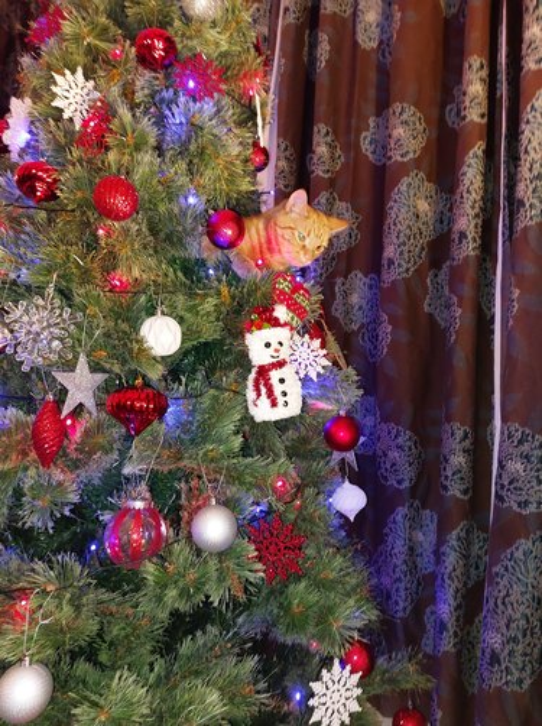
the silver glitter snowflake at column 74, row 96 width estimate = 0.08 meters
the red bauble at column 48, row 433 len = 0.09 meters
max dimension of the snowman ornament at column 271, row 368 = 0.16 meters
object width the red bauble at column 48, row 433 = 0.04 meters
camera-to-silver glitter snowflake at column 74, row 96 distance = 1.36 meters
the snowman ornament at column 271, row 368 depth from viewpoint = 1.35 meters
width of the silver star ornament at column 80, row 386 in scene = 0.08 meters
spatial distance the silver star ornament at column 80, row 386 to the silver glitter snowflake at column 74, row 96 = 0.43 meters
